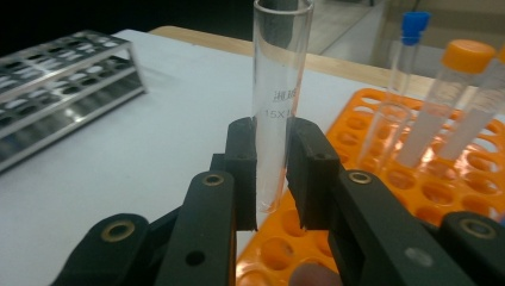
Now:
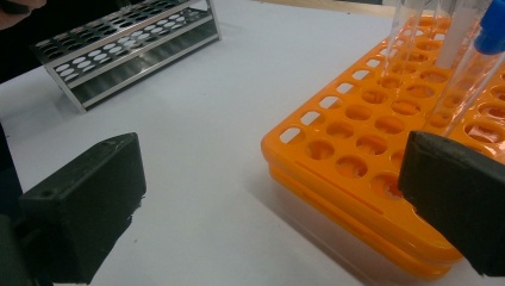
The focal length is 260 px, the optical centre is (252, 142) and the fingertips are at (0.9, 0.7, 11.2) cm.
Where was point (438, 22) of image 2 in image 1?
[388, 99]
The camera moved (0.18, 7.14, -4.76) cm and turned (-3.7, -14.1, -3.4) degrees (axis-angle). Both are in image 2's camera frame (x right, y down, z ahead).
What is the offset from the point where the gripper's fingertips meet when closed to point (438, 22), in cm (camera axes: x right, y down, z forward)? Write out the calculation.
Match in image 1: (388, 99)
Lens distortion: small
Corrected for the turn = (388, 99) rotated by (3.7, 14.1, 3.4) degrees = (490, 84)
Shift in y = 84 - 22 = 62 px
Pixels from centre = 84 - 142 = -58 px
Depth = (focal length · move down - pixels from centre · move ahead) / shift = (260 · 7.14 - (-58) · (-4.76)) / 62 = (1856.4 - 276.08) / 62 = 1580.32 / 62 = 25.5 cm
Right of the camera ≈ 18.5 cm
Down from the camera ≈ -12.0 cm
Offset = (right, down, depth) - fingertips = (18.5, -12.0, 25.5) - (0.9, 0.7, 11.2) = (17.6, -12.7, 14.3) cm
Would the fingertips close on that exact spot? no
